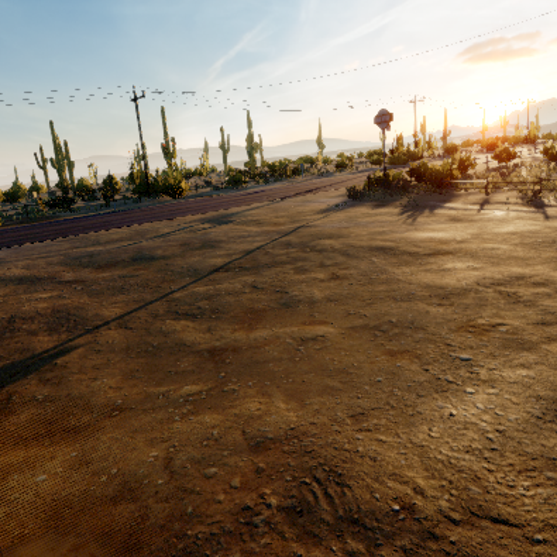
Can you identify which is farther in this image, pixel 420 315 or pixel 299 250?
pixel 299 250

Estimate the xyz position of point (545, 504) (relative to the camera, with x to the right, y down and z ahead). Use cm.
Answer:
(227, 191, 386)

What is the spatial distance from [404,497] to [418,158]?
187 feet

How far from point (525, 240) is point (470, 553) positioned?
11.2 m

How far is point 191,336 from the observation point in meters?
8.26

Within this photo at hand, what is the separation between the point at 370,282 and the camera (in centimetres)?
1031

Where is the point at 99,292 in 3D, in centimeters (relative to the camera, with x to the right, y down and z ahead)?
(-456, 34, 1163)

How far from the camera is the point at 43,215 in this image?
29175 millimetres

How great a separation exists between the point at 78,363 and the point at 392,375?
5.06 meters

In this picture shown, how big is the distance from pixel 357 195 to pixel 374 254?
1233cm

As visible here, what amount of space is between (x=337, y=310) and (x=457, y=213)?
11094 millimetres

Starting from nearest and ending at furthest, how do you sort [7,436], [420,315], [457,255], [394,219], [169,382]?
[7,436]
[169,382]
[420,315]
[457,255]
[394,219]

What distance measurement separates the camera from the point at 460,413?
5207 millimetres

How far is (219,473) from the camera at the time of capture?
4.63 metres

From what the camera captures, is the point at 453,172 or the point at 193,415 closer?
the point at 193,415

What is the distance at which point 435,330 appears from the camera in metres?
7.42

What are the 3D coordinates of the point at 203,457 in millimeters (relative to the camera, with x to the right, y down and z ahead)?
(-793, 1907, 4910)

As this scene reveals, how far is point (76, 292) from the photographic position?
11.8 metres

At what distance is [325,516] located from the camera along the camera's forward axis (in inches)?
155

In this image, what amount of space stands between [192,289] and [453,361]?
6552 mm

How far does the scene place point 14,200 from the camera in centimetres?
4442

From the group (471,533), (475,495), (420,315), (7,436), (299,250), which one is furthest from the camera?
(299,250)
